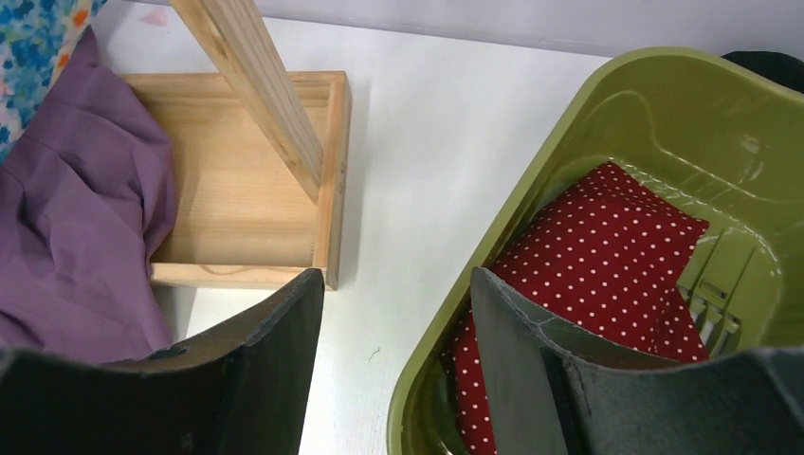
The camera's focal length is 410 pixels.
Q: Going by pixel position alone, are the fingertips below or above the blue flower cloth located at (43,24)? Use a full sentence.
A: In the picture, the fingertips are below the blue flower cloth located at (43,24).
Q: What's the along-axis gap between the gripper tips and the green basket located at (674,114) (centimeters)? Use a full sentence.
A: The forward distance from the fingertips along the approach axis to the green basket located at (674,114) is 21.8 centimeters.
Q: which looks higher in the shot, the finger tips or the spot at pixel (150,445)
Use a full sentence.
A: In the shot, the finger tips appear higher than the spot at pixel (150,445).
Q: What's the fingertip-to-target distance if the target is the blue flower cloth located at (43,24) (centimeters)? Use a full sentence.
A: From the end effector fingertips to the blue flower cloth located at (43,24) it is 37.2 centimeters.
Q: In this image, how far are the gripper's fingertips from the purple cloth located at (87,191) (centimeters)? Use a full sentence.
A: Measured at the fingertips, my distance to the purple cloth located at (87,191) is 39.7 centimeters.
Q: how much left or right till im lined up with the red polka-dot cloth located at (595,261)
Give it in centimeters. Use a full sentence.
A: In the left-right direction, the red polka-dot cloth located at (595,261) is displaced from the claw by 15.8 centimeters to the right.
